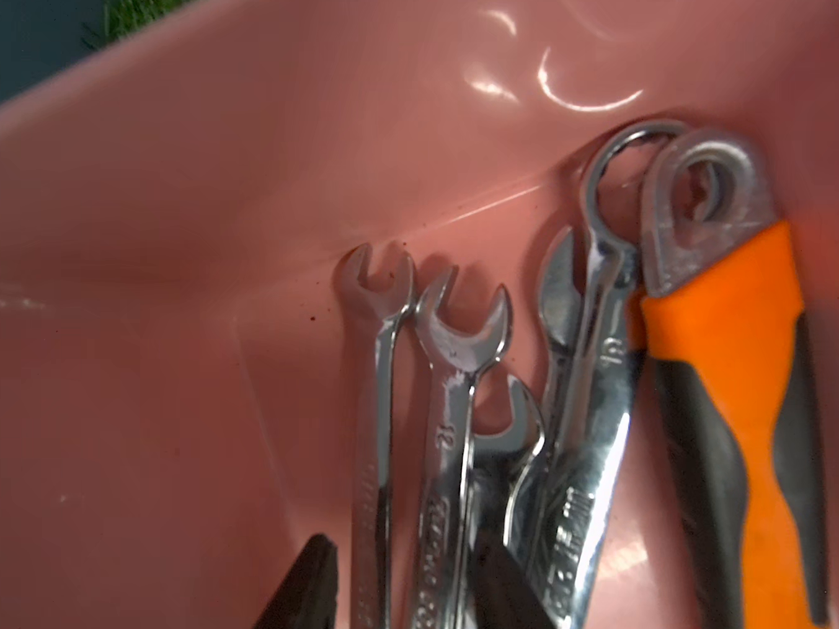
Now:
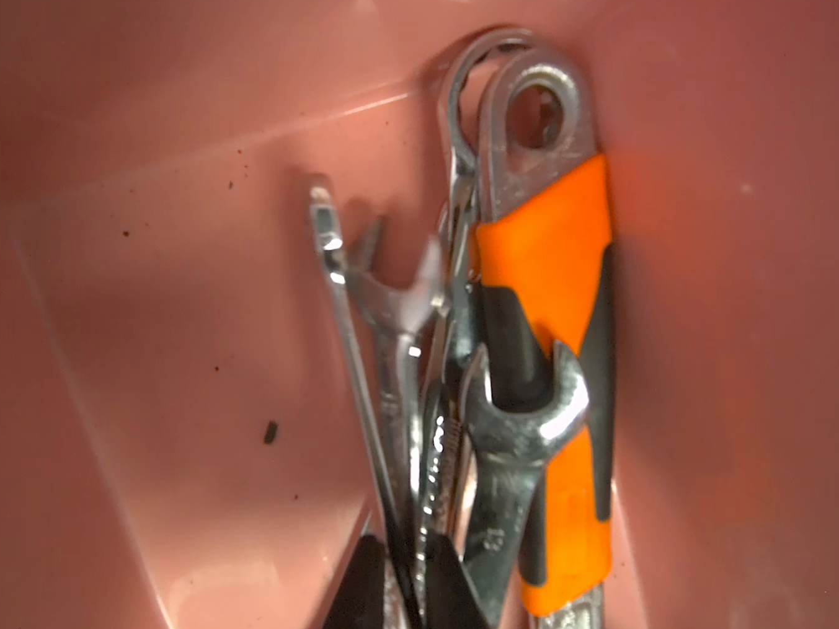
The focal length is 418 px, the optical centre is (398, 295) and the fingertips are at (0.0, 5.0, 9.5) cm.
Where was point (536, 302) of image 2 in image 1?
[718, 376]
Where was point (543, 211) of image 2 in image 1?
[719, 282]
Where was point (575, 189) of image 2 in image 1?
[755, 258]
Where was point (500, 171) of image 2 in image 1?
[668, 247]
